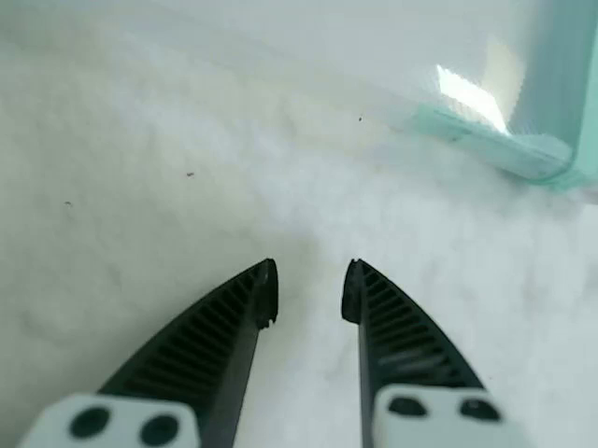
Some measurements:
What's the camera's distance to the point at (37, 80)?
Answer:
about 14.7 centimeters
Please estimate how far the point at (406, 173) lies from the point at (37, 80).
Answer:
about 13.7 centimeters
Where along the depth axis is the point at (188, 231), counting from the camera?
Answer:
about 14.9 centimeters
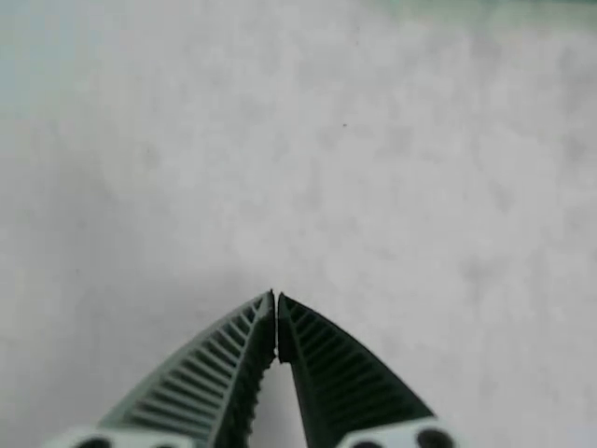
What's the camera's distance to the point at (159, 335)?
Answer:
about 15.8 centimeters
Please estimate how far the point at (373, 246) lies from the point at (159, 335).
Answer:
about 8.6 centimeters
Where along the depth axis is the point at (373, 246), counting from the camera?
Answer:
about 14.8 centimeters
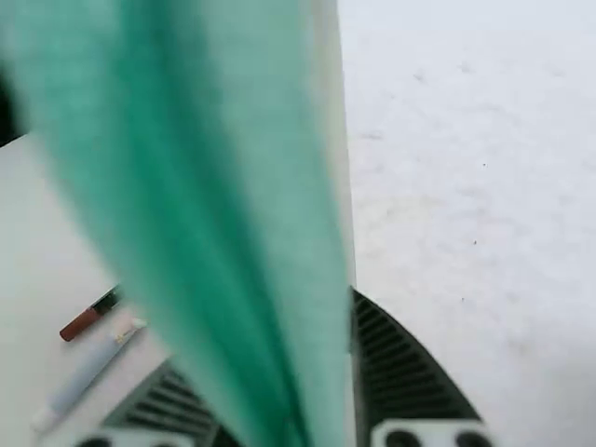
What's the camera's distance to the point at (396, 177)?
Answer:
about 29.1 centimeters
Please estimate how far the point at (396, 177) lies from the point at (453, 90).
Answer:
about 9.5 centimeters
Where along the depth axis is the point at (575, 101), counting from the camera?
Answer:
about 28.8 centimeters
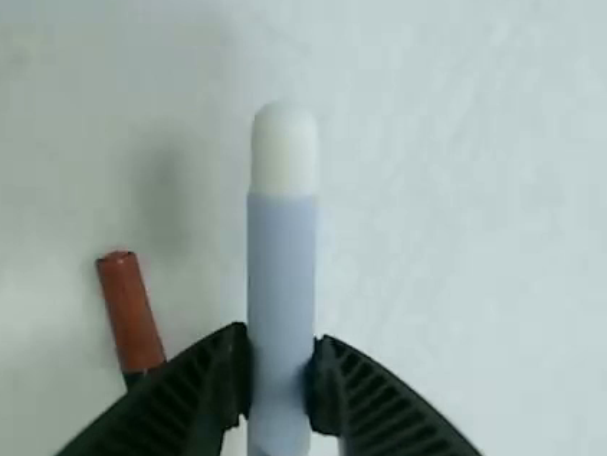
What's the camera's distance to the point at (423, 282)?
Answer:
about 16.6 centimeters
Please estimate how far the point at (85, 410) lies from the point at (173, 435).
Answer:
about 7.0 centimeters
Where along the depth axis is the point at (219, 43), counting from the camera?
Answer:
about 14.9 centimeters
